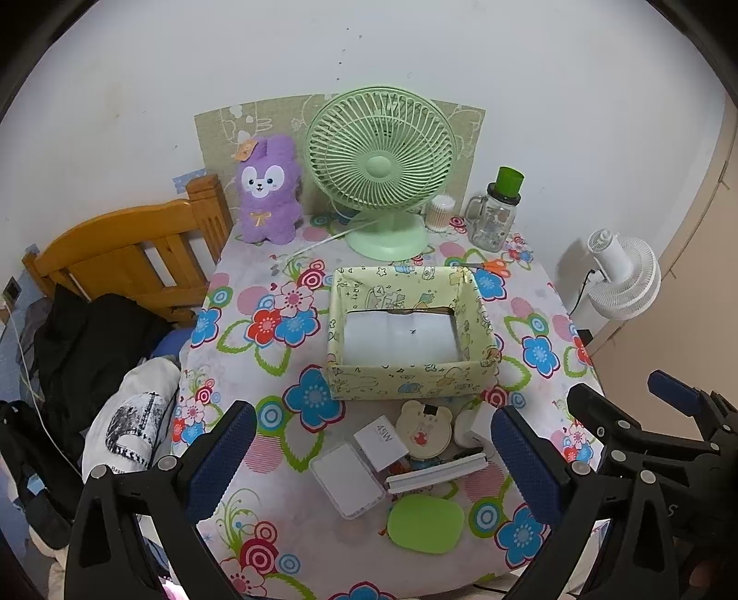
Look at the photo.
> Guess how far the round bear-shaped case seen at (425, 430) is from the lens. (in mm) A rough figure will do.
339
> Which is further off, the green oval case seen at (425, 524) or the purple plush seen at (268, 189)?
purple plush
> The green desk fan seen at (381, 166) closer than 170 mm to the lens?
no
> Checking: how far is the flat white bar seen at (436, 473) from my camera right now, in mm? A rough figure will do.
277
